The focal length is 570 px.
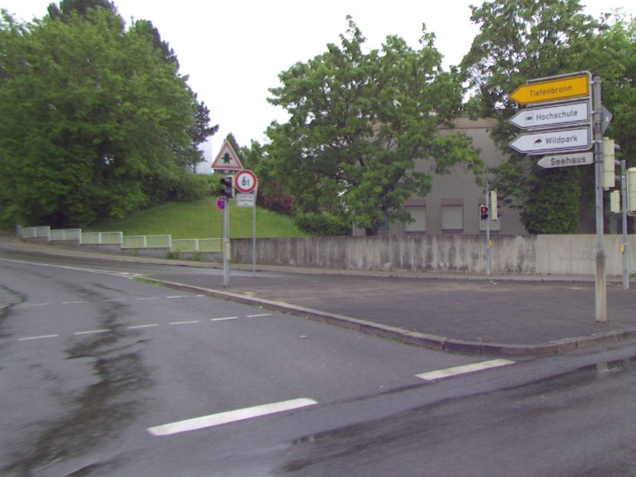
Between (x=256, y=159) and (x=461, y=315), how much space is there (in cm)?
2081

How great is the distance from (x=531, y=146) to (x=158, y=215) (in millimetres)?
40521

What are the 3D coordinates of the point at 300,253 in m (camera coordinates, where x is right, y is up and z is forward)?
(-0.72, -0.68, 27.06)

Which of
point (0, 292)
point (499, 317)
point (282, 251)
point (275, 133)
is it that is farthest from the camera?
point (275, 133)

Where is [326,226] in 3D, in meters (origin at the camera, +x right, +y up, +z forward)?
(0.91, 1.09, 52.26)

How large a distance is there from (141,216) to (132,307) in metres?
36.2

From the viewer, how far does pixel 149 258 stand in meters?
30.9

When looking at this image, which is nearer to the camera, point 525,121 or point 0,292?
point 525,121

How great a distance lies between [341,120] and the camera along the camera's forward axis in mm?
26439

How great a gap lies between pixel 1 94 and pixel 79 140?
4981 millimetres

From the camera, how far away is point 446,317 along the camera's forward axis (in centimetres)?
962

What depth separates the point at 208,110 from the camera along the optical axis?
62.5 m

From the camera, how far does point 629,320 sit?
917 centimetres

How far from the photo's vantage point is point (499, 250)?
2448cm

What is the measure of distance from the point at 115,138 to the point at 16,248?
29.5ft

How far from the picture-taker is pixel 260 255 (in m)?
27.9

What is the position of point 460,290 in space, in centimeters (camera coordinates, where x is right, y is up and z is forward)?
(370, -129, 1453)

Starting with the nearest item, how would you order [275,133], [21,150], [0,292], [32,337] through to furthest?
[32,337] → [0,292] → [275,133] → [21,150]

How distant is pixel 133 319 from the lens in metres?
10.6

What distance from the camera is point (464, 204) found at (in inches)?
1327

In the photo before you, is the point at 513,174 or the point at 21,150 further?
the point at 21,150

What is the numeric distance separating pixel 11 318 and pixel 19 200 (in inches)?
1314

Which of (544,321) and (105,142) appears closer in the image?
(544,321)
